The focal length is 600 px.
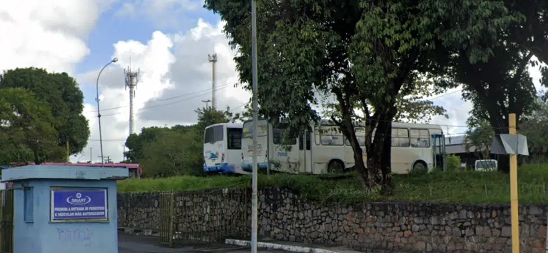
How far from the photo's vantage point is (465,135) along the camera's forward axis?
45.6m

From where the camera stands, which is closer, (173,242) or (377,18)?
(377,18)

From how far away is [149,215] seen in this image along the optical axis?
29.2 meters

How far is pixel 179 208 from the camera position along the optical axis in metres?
24.5

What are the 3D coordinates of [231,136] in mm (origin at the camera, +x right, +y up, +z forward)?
(-2181, -527, 30297)

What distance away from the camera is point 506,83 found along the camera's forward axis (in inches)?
849

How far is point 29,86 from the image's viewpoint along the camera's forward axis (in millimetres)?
53750

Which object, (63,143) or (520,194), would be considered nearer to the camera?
(520,194)

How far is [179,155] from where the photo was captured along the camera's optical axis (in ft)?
176

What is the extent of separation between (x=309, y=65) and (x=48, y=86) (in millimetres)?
42869

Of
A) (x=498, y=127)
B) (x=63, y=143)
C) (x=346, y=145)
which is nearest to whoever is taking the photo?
(x=498, y=127)

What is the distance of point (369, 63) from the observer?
16.8m

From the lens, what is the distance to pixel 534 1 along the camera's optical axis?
16.7 meters

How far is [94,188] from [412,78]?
1355cm

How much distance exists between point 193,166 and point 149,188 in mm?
17750

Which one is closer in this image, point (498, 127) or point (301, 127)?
point (301, 127)

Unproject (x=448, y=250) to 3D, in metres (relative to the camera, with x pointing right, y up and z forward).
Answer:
(4.61, -3.28, 15.79)

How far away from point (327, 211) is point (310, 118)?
3192 mm

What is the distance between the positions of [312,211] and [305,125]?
348 centimetres

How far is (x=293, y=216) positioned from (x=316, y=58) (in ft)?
19.8

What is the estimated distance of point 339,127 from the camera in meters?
20.4

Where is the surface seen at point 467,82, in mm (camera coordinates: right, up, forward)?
(7005, 1592, 21547)

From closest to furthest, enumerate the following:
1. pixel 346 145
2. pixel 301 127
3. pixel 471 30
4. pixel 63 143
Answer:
pixel 471 30
pixel 301 127
pixel 346 145
pixel 63 143
